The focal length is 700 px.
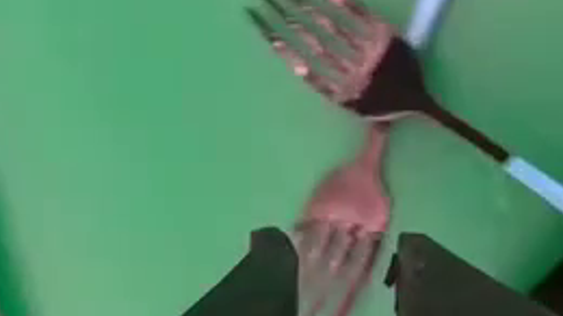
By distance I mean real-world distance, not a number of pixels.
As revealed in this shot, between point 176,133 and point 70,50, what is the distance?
0.139 feet

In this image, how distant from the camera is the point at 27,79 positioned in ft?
0.703

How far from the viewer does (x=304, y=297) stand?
183mm

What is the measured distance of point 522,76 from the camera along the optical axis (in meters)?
0.162

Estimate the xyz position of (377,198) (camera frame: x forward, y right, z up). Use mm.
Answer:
(175, 24, -10)

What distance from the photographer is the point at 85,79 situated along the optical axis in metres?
0.206

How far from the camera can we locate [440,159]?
0.171 m

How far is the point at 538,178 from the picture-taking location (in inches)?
6.23

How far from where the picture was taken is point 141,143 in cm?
20.2

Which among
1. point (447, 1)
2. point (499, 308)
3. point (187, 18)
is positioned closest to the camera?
point (499, 308)

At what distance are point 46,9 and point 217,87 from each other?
0.061 m

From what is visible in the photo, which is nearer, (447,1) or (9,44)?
(447,1)

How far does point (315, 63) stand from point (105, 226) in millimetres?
84

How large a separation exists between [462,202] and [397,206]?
0.053 ft

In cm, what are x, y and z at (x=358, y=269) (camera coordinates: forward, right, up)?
(18.0, 2.0, -2.8)

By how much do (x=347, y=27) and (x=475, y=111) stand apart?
0.120ft

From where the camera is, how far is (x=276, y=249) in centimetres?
9.6

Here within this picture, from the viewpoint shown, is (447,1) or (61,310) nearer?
(447,1)

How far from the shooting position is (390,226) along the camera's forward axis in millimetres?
177

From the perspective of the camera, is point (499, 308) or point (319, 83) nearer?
point (499, 308)

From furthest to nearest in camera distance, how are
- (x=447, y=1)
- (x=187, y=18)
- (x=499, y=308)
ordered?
1. (x=187, y=18)
2. (x=447, y=1)
3. (x=499, y=308)

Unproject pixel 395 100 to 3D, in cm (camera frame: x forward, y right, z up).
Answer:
(16.4, 2.7, 1.4)

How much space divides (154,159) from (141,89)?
0.020 meters
